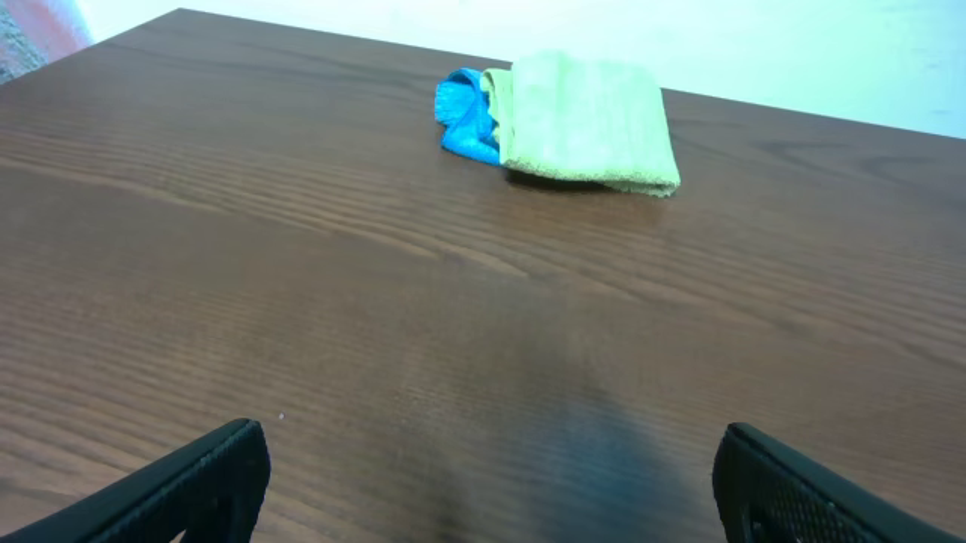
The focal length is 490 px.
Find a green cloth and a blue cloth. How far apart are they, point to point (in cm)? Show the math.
Green cloth: pixel (575, 107), depth ~ 38.2 cm
Blue cloth: pixel (464, 118), depth ~ 41.6 cm
Offset in the image plane ~ 8.9 cm
Depth offset = 41.6 - 38.2 = 3.4 cm
Distance = sqrt(offset in the image plane**2 + depth offset**2) = sqrt(8.9**2 + 3.4**2) = 9.5 cm
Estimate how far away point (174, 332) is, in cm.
27.5
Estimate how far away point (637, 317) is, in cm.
30.8
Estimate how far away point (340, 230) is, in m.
0.35
